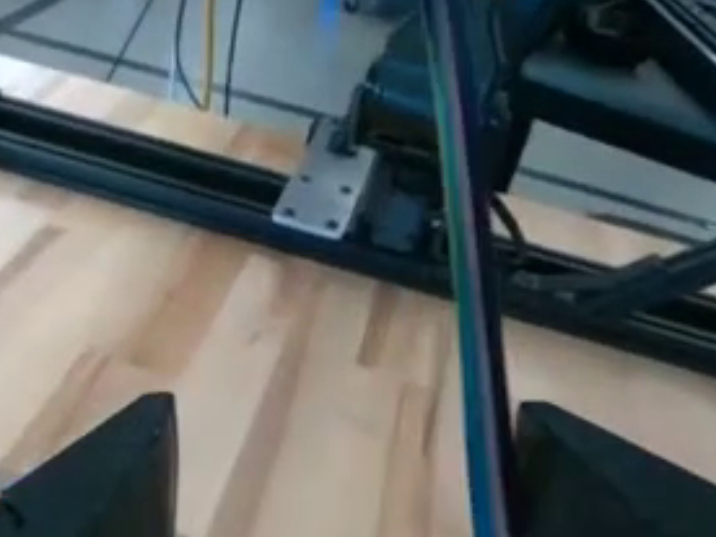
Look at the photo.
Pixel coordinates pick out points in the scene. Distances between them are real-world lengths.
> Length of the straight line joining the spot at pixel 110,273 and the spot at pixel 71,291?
About 0.03 m apart.
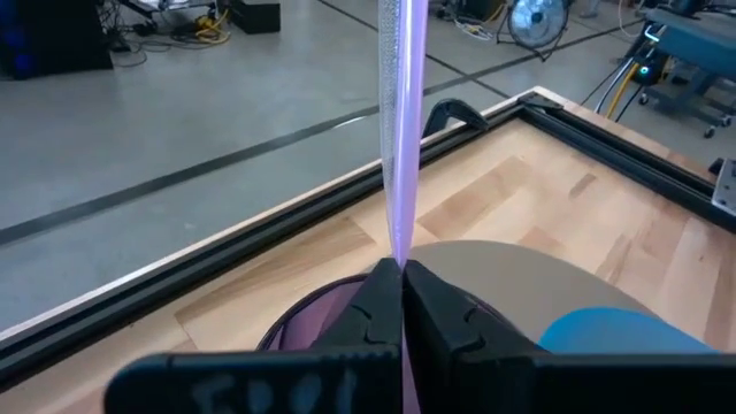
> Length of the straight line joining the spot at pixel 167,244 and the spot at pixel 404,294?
About 1.32 m apart.
